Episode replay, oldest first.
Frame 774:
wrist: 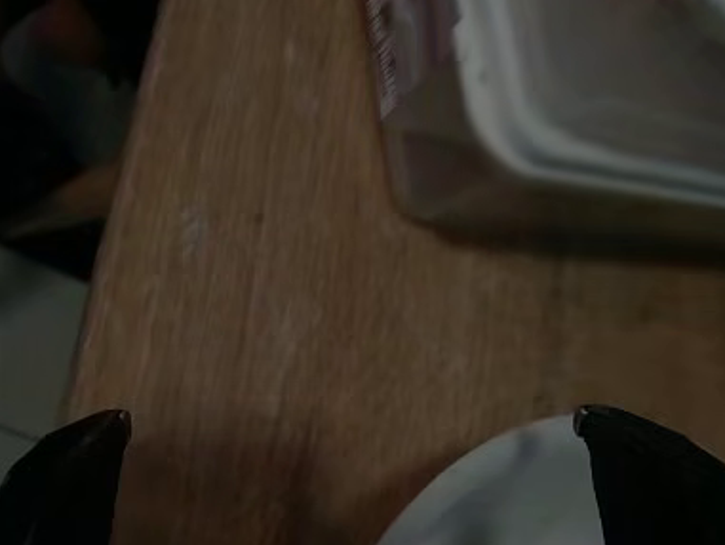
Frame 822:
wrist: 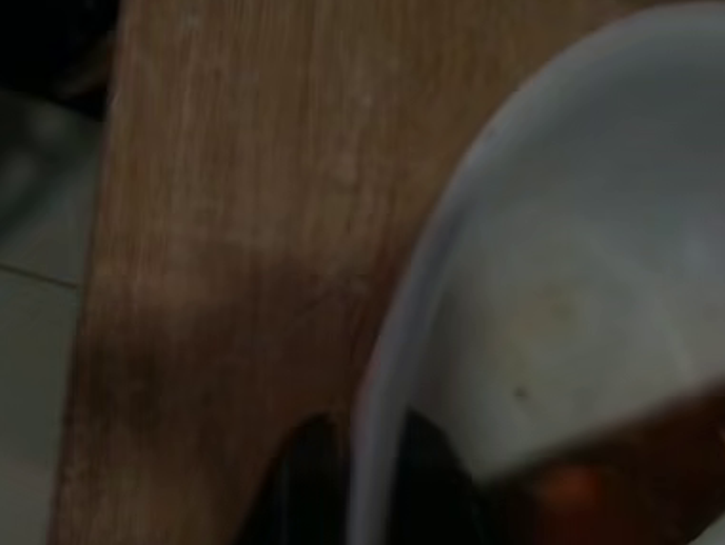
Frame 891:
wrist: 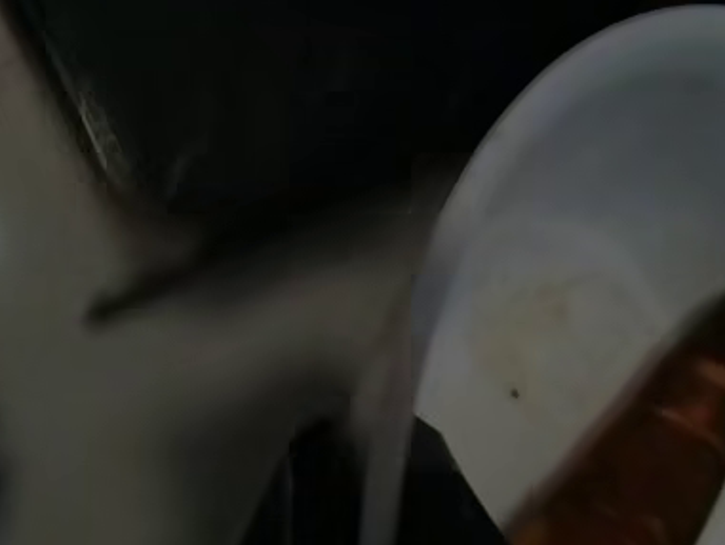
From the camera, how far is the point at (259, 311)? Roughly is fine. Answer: around 786 mm
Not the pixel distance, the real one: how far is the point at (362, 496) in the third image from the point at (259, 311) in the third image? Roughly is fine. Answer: around 716 mm
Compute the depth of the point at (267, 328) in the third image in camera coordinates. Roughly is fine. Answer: around 789 mm
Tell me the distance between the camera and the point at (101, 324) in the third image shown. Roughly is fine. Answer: around 709 mm
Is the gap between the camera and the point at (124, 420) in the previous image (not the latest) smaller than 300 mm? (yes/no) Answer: yes
